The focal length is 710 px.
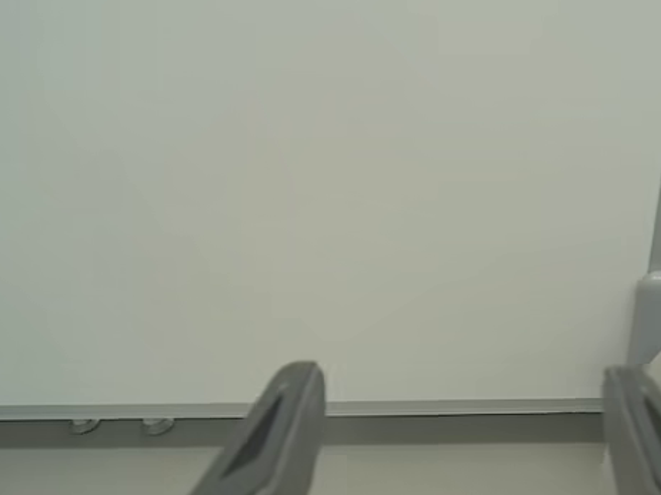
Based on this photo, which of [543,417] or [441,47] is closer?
[441,47]

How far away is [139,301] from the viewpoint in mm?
787

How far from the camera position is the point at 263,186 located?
0.72 meters

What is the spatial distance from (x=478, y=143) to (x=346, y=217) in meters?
0.15

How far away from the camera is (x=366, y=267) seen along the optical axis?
73.5 centimetres

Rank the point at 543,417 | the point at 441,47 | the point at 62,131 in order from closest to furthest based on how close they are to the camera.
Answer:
1. the point at 441,47
2. the point at 62,131
3. the point at 543,417

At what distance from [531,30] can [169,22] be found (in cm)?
31.4

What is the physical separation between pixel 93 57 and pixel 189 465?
0.46m

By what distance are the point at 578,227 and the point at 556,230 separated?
0.02 m

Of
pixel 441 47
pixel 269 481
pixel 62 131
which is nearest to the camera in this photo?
pixel 269 481

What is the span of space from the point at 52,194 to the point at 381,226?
12.81 inches

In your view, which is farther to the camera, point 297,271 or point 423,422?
point 423,422

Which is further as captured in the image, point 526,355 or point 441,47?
point 526,355

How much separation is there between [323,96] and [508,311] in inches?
11.12

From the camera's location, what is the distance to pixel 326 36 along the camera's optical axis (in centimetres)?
65.6

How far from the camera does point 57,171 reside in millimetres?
744

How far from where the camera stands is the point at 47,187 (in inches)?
29.57

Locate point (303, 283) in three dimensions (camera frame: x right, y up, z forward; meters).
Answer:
(-0.026, -0.037, 0.751)

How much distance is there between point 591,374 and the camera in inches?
29.12

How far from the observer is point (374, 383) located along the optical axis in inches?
31.04

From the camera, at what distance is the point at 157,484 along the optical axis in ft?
2.72

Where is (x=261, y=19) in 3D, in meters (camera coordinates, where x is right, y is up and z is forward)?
(-0.054, 0.193, 0.660)

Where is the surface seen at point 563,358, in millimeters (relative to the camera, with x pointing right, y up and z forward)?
(258, -119, 740)
